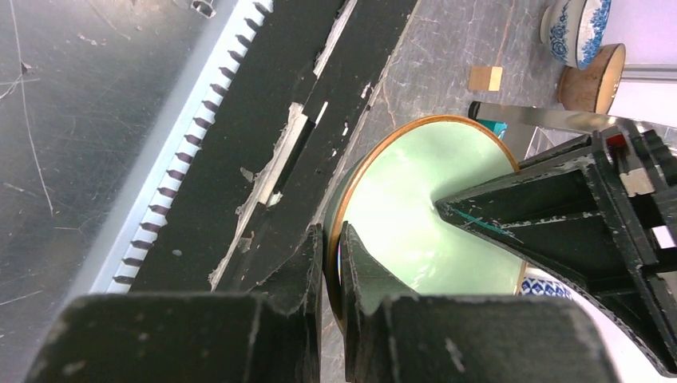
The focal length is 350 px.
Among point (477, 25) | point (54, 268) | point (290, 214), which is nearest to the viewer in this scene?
point (54, 268)

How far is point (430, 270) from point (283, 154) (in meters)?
0.124

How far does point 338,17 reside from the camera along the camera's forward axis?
23.7 centimetres

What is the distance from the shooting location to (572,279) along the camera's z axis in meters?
0.161

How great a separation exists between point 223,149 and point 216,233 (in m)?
0.054

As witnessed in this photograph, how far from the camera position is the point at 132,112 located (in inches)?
6.76

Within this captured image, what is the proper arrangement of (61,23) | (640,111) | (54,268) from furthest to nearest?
(640,111), (54,268), (61,23)

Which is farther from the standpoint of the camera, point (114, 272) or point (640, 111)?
point (640, 111)

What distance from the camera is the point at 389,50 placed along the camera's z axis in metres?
0.284

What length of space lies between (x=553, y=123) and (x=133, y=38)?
14.34 inches

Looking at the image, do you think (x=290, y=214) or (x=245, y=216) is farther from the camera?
(x=290, y=214)

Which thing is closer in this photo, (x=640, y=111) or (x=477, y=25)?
(x=477, y=25)

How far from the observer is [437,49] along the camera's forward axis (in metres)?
0.330

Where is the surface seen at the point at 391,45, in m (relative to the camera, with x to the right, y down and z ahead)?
(0.045, -0.122, 0.284)

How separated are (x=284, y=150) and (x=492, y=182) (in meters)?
0.135

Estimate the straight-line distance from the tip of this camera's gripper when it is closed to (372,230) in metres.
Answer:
0.037

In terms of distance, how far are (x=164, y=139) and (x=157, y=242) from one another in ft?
0.193

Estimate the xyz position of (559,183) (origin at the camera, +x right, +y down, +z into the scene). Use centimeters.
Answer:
(9.9, -0.4, 15.2)

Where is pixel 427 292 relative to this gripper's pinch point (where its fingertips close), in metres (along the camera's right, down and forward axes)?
(0.052, 0.039, 0.042)

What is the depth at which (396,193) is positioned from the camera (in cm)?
18.4

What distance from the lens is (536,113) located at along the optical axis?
0.357 m

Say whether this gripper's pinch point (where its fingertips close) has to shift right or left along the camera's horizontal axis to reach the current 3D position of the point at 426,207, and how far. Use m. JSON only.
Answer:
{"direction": "right", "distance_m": 0.053}

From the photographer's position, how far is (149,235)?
0.193 m

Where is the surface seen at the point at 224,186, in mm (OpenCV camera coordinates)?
(-70, -4, 215)

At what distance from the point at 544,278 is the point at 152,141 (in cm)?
50.2

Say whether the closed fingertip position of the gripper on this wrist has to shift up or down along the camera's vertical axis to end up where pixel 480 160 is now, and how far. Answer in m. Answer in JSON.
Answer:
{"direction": "up", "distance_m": 0.033}

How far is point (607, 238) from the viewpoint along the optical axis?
14.8 centimetres
